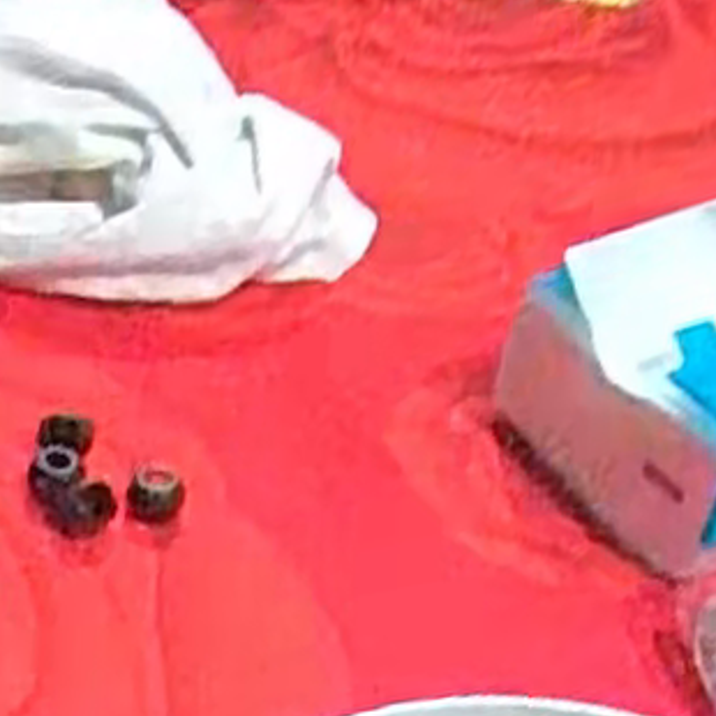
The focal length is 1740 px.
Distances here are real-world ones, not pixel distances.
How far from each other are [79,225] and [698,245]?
18.4 cm

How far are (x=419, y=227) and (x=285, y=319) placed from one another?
0.08m

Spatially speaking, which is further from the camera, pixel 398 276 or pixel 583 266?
pixel 398 276

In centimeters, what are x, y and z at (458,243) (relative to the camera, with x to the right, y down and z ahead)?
(3.4, -3.9, 60.4)

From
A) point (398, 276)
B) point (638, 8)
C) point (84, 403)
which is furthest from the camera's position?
point (638, 8)

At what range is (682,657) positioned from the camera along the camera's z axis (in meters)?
0.44

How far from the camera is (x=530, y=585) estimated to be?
46.9 centimetres

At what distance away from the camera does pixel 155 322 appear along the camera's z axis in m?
0.53

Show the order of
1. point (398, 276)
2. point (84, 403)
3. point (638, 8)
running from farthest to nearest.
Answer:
point (638, 8) → point (398, 276) → point (84, 403)

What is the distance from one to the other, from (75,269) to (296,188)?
7.7 cm

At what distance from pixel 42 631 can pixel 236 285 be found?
155 millimetres

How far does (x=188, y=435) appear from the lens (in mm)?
486

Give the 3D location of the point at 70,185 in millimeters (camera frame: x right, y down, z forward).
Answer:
(-89, -53, 535)

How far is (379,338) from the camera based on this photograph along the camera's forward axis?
54.0 cm

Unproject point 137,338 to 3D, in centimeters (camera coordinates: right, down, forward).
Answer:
(-6.6, -0.6, 52.0)

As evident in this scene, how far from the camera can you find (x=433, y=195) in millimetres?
625

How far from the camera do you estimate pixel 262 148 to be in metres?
0.55

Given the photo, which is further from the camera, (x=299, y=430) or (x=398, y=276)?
(x=398, y=276)

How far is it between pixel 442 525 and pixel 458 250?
142 millimetres

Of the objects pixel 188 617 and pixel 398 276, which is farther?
pixel 398 276

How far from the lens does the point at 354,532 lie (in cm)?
47.6

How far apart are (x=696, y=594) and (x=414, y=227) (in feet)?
0.64

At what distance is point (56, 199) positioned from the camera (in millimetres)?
536
